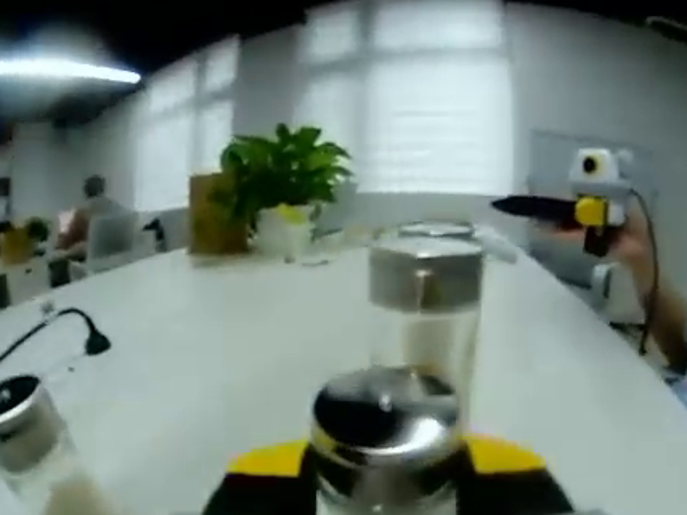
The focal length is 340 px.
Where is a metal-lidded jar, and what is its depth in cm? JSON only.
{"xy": [387, 443], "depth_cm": 8.0}
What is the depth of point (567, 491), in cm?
14.1
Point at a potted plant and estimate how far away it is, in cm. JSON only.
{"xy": [280, 178], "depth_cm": 82.3}
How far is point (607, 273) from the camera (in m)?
1.131
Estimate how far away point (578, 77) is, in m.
1.820
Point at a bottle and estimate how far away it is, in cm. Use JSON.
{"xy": [422, 278], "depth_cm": 14.1}
